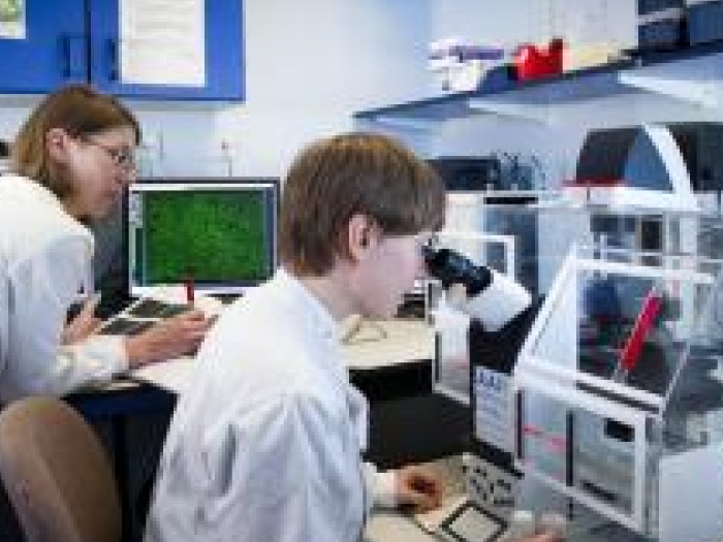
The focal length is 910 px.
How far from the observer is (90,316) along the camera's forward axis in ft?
7.41

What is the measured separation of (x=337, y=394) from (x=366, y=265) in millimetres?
177

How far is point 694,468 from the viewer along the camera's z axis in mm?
1111

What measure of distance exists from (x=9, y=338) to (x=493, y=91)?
5.03 feet

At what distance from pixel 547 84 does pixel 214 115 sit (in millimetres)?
1345

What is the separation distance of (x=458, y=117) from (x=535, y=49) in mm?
809

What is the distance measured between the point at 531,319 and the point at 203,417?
0.53m

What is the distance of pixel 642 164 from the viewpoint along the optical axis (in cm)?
169

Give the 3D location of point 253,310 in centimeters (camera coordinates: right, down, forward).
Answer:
(-13, 5, 111)

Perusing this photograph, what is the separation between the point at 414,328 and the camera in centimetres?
258

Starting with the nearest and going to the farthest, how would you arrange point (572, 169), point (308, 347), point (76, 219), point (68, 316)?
point (308, 347)
point (76, 219)
point (68, 316)
point (572, 169)

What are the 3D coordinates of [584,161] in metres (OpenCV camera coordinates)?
(0.44, -0.21, 1.77)

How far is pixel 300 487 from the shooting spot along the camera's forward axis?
97 cm

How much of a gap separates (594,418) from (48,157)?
3.69 feet

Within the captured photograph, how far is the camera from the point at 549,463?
4.17 feet

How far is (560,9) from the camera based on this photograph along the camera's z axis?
276 centimetres

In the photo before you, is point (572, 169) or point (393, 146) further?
point (572, 169)

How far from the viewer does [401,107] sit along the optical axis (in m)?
3.18

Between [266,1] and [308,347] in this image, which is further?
[266,1]

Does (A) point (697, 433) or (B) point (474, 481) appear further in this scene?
(B) point (474, 481)

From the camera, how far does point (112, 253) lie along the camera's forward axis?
9.44ft

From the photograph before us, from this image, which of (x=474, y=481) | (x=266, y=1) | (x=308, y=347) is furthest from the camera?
(x=266, y=1)

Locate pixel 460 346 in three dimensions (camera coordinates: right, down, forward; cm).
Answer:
(17, 13, 152)
